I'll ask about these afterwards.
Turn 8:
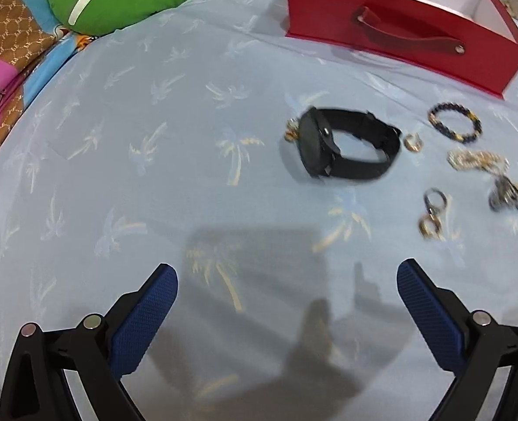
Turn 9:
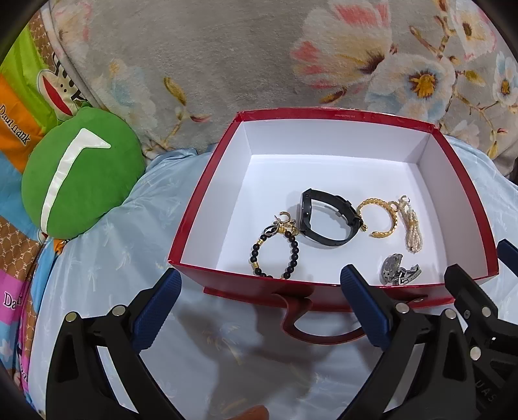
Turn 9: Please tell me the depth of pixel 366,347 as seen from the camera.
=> 5.7 inches.
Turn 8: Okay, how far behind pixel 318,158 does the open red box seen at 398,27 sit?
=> 2.1 inches.
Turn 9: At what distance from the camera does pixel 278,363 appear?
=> 6.0 inches.
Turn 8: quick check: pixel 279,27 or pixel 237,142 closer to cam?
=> Pixel 237,142.
